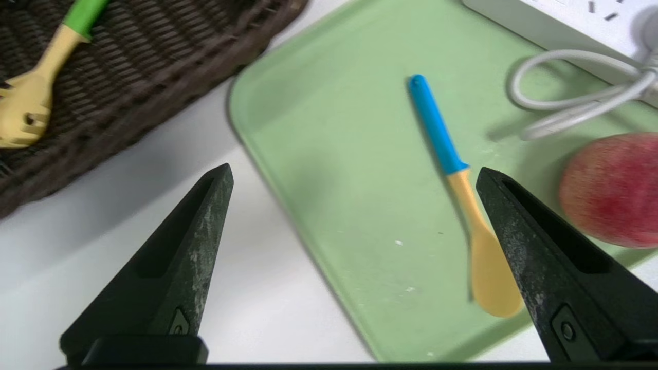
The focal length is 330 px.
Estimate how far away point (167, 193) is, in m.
0.263
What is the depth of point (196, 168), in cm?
26.2
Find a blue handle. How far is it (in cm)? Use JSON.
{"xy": [453, 165], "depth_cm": 23.8}
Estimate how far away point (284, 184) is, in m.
0.254
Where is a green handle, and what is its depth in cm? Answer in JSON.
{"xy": [83, 19], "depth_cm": 23.7}
